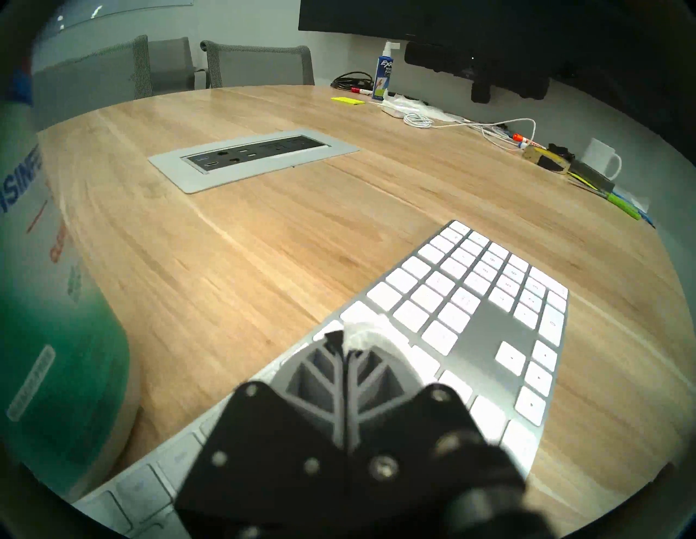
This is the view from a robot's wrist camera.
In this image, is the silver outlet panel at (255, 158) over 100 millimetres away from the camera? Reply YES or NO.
YES.

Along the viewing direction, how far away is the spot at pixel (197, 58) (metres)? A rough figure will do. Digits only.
1.86

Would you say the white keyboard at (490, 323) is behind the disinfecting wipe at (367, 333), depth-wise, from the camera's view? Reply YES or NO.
YES.

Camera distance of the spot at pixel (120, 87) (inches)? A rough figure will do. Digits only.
23

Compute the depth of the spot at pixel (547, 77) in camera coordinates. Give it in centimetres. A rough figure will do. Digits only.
58

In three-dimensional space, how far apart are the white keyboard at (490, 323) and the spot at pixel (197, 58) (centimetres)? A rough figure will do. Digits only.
280

